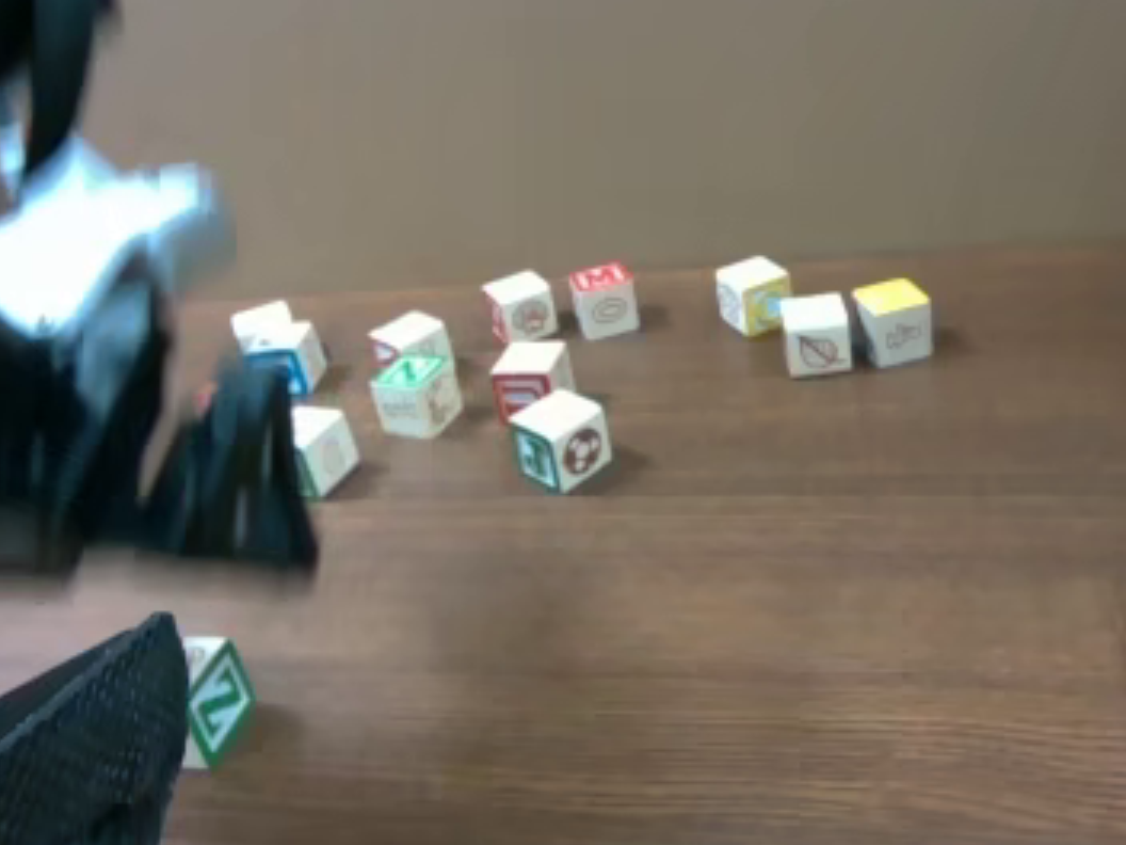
What width must the gripper clear to close on the pale wooden cube at x=558, y=427, in centimeters? Digits only.
4.5
I'd like the distance from the camera to the green-lettered cube at x=219, y=683. In centimeters, please. Digits only.
33.6
